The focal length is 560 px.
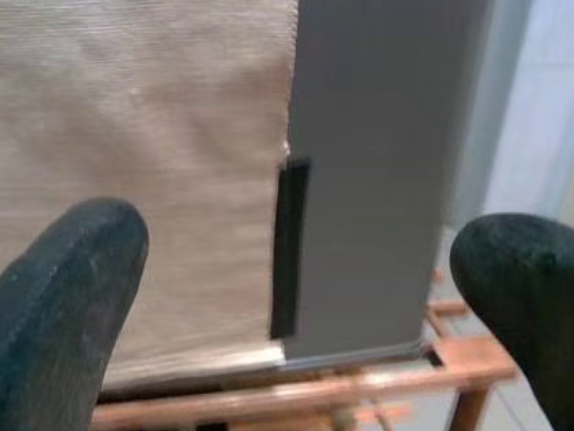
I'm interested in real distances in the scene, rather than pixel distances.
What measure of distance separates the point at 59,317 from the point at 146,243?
39 millimetres

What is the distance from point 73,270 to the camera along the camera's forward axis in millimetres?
73

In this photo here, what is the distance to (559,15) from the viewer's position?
1182 mm

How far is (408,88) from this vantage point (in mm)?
271

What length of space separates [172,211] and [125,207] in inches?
7.16

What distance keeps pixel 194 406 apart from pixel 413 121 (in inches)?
8.36

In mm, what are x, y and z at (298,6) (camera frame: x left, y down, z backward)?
(-5, -91, -239)

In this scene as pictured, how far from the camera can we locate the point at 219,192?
0.28 m

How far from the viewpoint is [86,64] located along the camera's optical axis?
9.18 inches

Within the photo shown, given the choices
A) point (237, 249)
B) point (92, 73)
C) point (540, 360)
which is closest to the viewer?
point (540, 360)

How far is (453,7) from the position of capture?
257 mm

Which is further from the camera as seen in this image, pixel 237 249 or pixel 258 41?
pixel 237 249

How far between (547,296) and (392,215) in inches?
8.97

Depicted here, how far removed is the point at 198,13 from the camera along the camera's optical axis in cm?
23.1

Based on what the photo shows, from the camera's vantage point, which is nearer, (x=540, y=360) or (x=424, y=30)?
(x=540, y=360)

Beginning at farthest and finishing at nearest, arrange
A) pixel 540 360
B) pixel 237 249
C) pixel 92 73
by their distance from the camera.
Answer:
1. pixel 237 249
2. pixel 92 73
3. pixel 540 360

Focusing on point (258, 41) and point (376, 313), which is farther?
point (376, 313)

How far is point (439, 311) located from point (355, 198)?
0.17 metres

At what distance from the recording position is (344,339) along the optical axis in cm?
34.8

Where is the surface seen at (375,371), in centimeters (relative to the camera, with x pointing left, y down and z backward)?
(-5.6, 10.0, -36.5)

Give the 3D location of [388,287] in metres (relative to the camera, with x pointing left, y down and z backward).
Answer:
(-0.060, 0.042, -0.334)

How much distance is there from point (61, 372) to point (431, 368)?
0.34 metres

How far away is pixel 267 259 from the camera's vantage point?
30.3 centimetres
